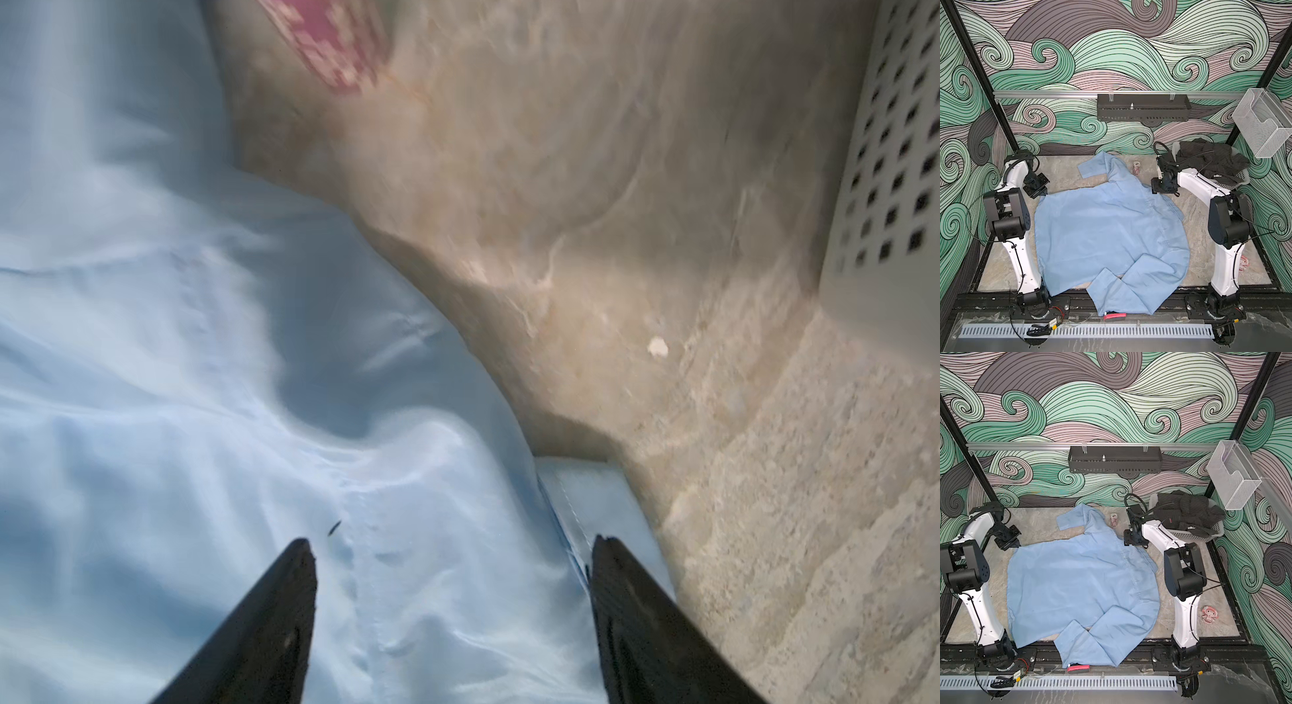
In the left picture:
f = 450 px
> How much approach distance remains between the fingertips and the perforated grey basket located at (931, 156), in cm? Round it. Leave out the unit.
7
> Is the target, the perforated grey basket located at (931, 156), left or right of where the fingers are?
right
